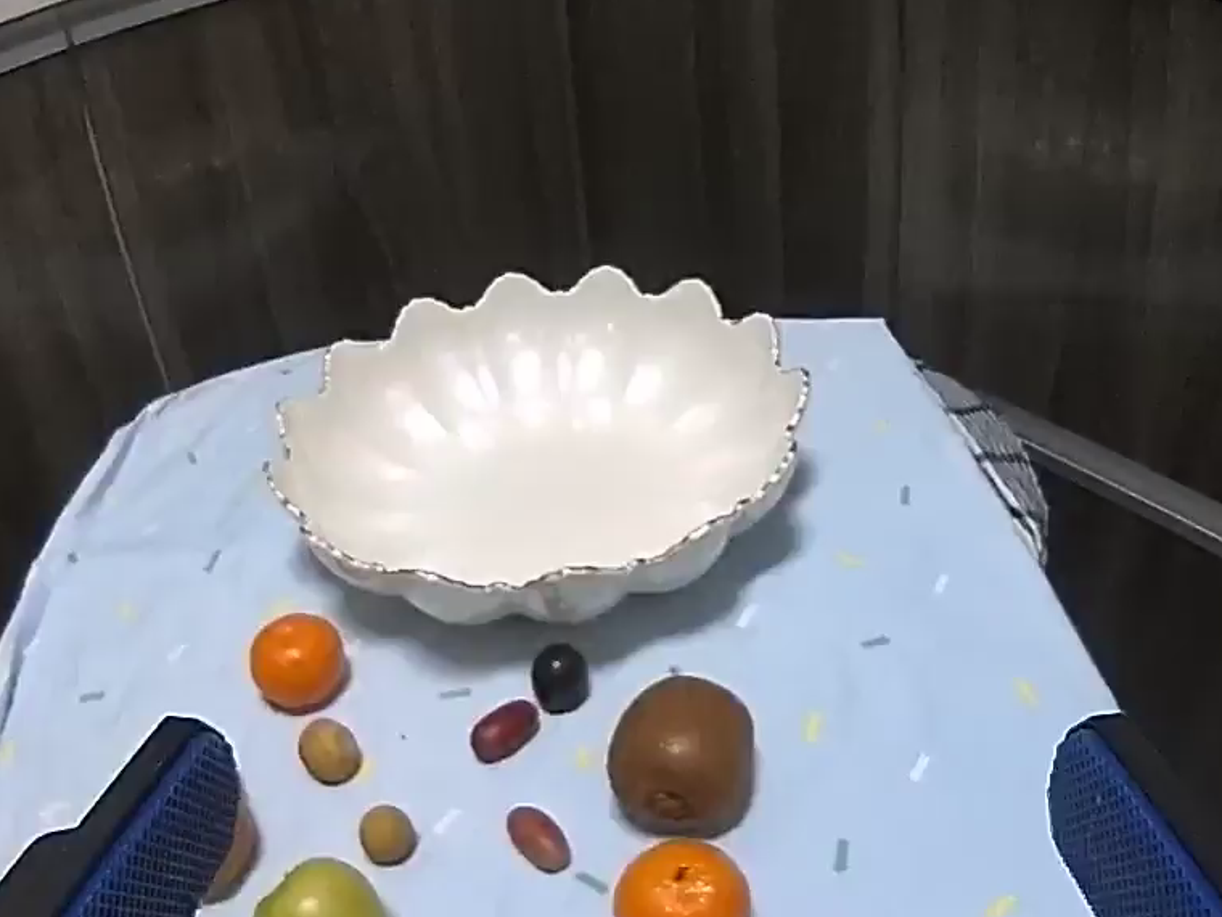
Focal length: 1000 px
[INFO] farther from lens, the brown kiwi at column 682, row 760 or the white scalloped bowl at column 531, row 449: the white scalloped bowl
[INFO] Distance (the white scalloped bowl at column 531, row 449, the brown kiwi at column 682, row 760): 278 mm
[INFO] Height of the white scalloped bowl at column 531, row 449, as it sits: 59 mm
